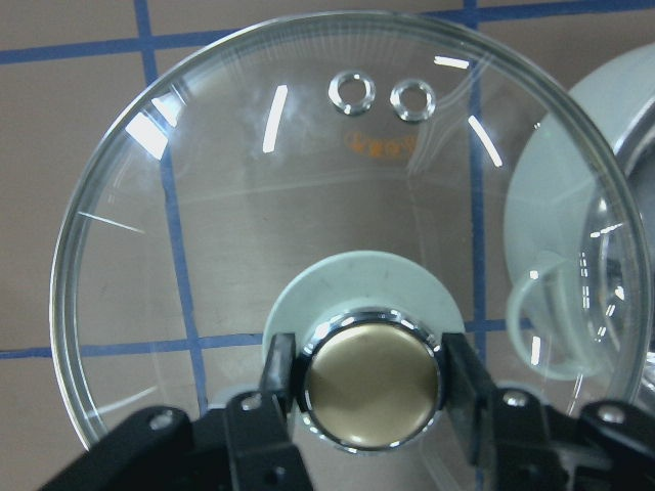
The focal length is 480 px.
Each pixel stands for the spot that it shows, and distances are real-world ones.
how far apart pixel (449, 391) and pixel (439, 329)

approx 2.1 cm

Which is the more distant of pixel (168, 201) and pixel (449, 391)?

Pixel (168, 201) is deeper.

Looking at this photo, what's the depth of pixel (68, 425)?

It's about 42.3 cm away.

Camera distance of pixel (123, 448)?

Looks like 9.4 cm.

Of pixel (390, 352) and pixel (441, 46), which sits deeper in the scene?

My answer is pixel (441, 46).

Estimate how far pixel (68, 425) lies from pixel (390, 352) in the physical scene.

approx 40.7 cm

the depth at pixel (439, 329)?

15.5 cm or so.

